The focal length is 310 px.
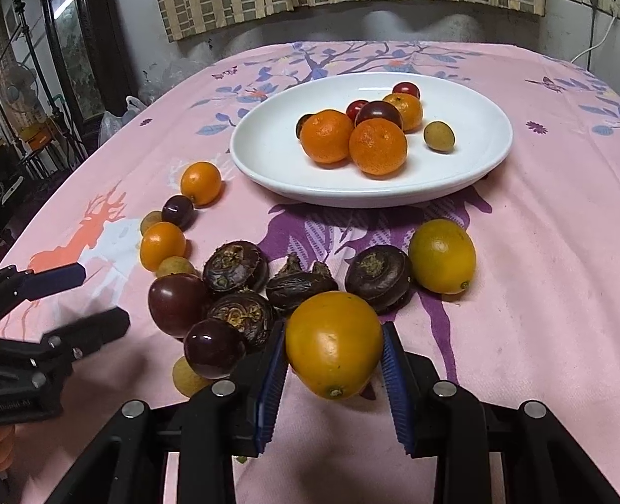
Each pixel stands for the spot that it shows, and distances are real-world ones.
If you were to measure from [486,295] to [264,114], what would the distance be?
0.918 feet

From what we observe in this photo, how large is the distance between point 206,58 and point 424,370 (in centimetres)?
148.2

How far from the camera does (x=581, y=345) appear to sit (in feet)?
0.365

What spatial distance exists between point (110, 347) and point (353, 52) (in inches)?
23.10

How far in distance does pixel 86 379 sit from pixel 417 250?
0.774 feet

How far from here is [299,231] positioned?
8.42 inches

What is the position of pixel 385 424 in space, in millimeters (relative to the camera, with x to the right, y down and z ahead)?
(33, 79, 123)

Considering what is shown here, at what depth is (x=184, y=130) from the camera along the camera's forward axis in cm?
39.7

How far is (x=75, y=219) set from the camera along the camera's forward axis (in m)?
0.314

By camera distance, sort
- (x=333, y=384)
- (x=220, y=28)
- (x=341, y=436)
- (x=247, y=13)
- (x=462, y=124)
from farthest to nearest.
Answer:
(x=220, y=28), (x=247, y=13), (x=462, y=124), (x=341, y=436), (x=333, y=384)

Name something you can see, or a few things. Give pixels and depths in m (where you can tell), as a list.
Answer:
- pink deer-print tablecloth (585, 262): 0.139 m
- white oval ceramic plate (283, 172): 0.259 m
- dark water chestnuts (303, 287)
- yellow-orange oval citrus fruit (334, 343): 0.100 m

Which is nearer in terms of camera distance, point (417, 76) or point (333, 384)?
point (333, 384)

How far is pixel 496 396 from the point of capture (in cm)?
11.5

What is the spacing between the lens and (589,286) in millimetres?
128

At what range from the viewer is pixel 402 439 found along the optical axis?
0.070m

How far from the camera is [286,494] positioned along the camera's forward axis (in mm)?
108

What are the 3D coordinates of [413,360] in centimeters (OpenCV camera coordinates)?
(3.3, 3.5, 9.1)

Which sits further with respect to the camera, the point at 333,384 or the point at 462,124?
the point at 462,124
